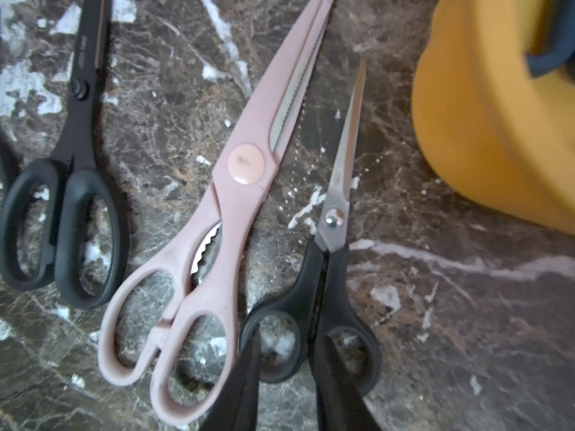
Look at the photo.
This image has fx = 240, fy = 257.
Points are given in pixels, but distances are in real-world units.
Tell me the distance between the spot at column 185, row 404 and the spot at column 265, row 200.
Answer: It's about 11 centimeters.
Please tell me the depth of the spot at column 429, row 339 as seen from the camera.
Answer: The spot at column 429, row 339 sits about 11 centimeters away.
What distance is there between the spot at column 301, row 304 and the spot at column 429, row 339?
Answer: My estimate is 6 centimeters.
